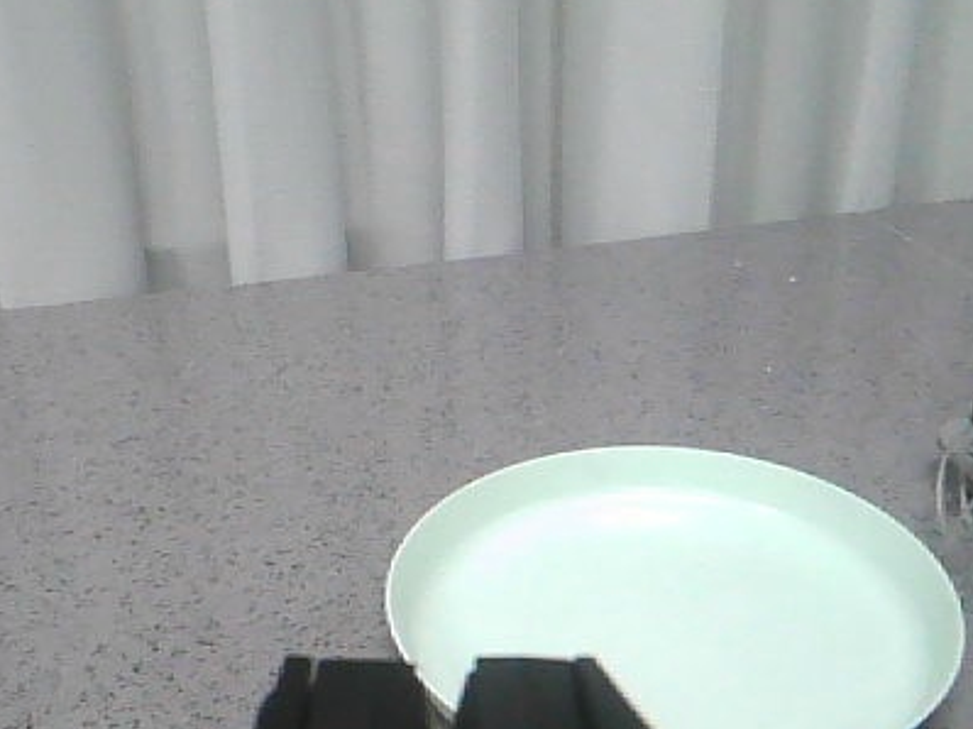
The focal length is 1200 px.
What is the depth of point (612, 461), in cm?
47.3
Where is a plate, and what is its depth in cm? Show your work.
Pixel: (773, 625)
Edge pixels: (416, 525), (942, 695)
Apparent size = √((942 - 416)² + (695 - 525)²) = 553 px
Actual size ≈ 18.1 cm
Distance from the camera = focal length × actual size / apparent size = 1200 × 18.1 / 553 = 39.3 cm
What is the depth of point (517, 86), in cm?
70.8
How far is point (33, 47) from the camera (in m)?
0.640
